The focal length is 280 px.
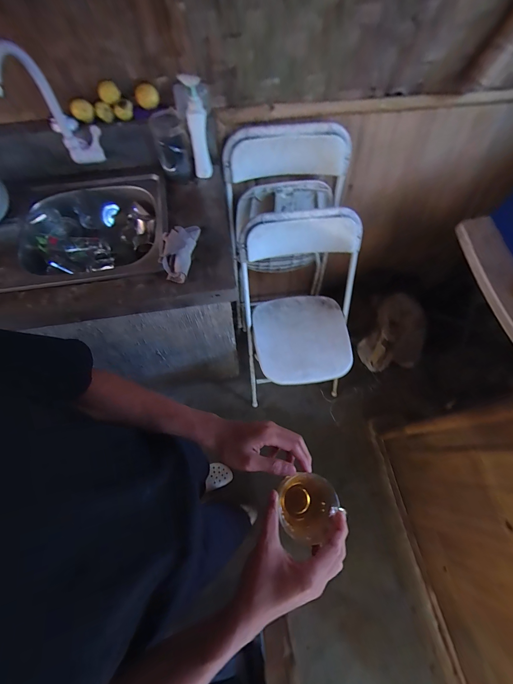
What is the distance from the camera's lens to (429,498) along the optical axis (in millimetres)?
1045

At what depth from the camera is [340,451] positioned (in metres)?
1.403

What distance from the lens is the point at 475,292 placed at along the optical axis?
4.416 feet

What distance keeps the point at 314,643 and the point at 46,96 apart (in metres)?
2.042

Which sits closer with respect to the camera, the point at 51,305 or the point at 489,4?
the point at 51,305

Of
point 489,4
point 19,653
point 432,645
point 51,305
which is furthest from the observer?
point 432,645

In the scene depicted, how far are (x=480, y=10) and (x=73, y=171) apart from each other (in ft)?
4.226

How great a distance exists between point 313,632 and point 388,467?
716 mm

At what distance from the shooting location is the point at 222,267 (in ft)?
2.512

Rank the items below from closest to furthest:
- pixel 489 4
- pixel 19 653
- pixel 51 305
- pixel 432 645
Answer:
1. pixel 19 653
2. pixel 51 305
3. pixel 489 4
4. pixel 432 645

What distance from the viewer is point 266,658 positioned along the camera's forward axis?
0.694 m

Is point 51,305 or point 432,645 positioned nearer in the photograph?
point 51,305

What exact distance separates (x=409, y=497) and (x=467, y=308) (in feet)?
3.061

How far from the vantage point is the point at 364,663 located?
1.082m

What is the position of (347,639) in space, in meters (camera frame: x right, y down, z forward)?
(0.360, 1.178, 1.101)

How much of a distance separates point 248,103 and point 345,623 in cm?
195.0

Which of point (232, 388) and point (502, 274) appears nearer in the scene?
point (502, 274)

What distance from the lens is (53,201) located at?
0.901m

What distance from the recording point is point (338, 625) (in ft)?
3.663

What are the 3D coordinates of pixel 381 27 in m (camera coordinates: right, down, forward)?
(0.355, -0.889, 0.788)

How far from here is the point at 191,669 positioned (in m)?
0.293

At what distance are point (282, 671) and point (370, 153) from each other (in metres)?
1.561

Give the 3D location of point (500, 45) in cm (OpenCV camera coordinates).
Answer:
(73.8, -89.7, 84.4)
